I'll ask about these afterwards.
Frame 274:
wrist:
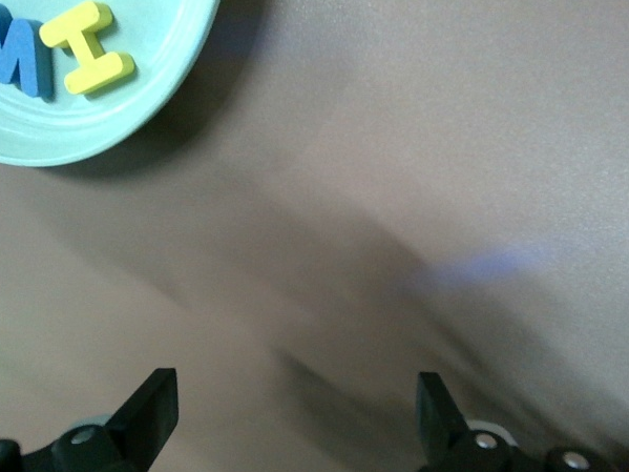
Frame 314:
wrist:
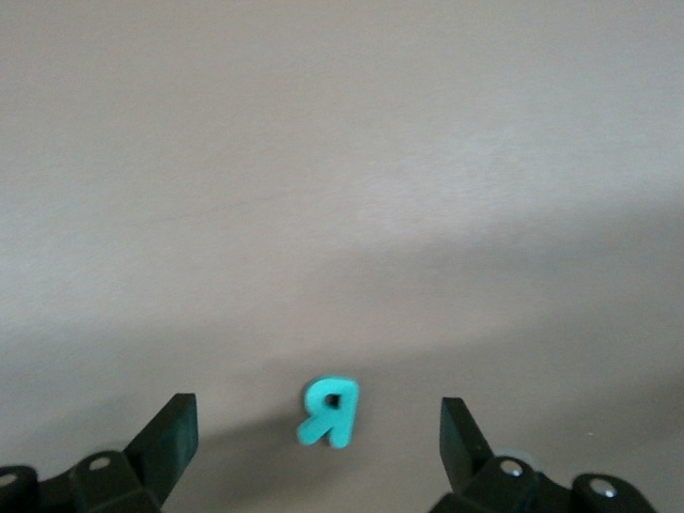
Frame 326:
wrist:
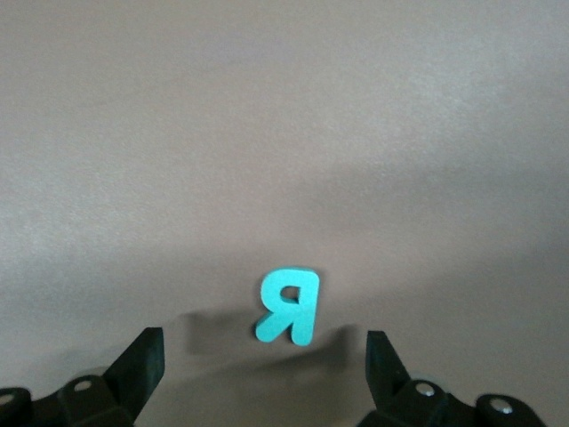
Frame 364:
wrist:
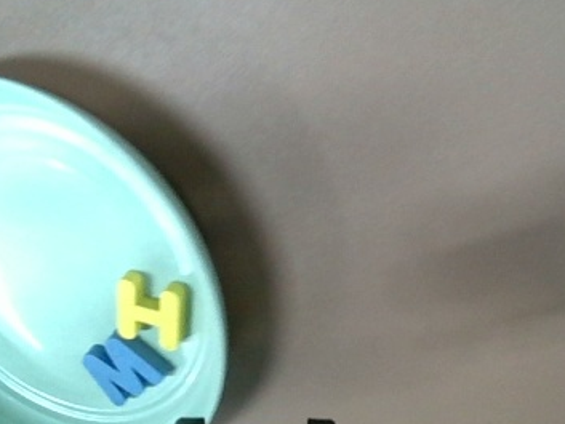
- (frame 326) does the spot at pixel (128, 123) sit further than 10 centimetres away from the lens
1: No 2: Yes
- 2
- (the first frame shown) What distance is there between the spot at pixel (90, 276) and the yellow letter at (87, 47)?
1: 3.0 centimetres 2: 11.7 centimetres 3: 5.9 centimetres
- 2
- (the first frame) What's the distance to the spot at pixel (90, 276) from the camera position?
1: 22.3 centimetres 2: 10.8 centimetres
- 1
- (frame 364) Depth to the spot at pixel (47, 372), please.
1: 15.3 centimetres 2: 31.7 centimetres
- 2
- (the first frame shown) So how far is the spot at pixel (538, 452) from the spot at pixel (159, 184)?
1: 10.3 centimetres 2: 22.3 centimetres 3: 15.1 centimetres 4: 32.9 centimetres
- 2
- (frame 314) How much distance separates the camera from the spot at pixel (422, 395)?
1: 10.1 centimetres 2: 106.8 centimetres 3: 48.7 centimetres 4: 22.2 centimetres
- 4
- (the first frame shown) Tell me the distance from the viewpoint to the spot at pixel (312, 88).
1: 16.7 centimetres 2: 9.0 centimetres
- 1
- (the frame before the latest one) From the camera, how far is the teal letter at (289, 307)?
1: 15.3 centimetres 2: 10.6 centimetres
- 1
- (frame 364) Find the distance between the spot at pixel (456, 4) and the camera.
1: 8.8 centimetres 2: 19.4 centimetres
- 2
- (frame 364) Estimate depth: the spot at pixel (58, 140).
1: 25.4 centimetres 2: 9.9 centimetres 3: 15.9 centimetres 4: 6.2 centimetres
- 1
